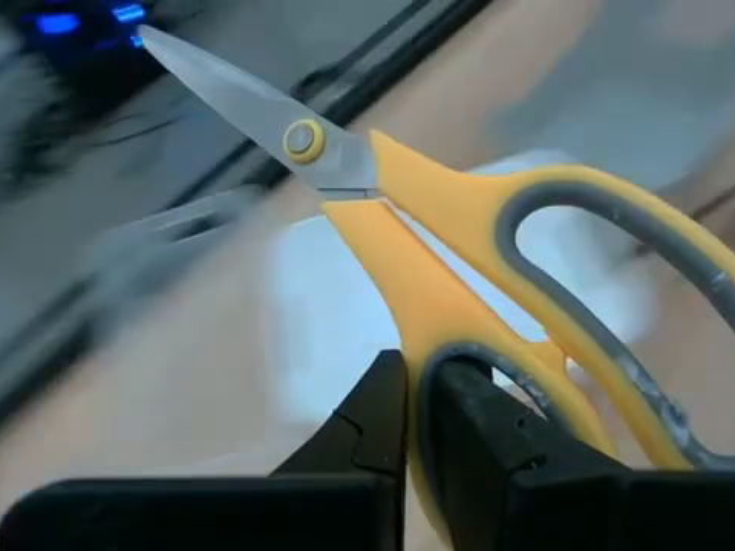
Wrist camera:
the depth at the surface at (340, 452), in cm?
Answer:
6.3 centimeters
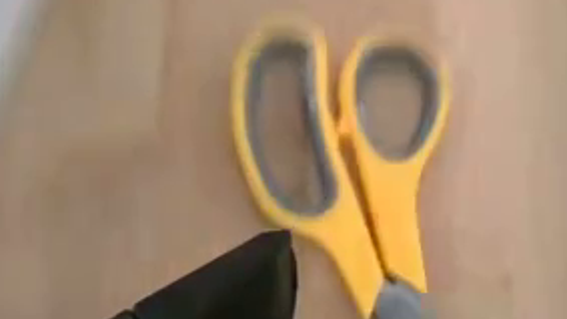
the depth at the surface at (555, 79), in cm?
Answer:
22.3 centimeters
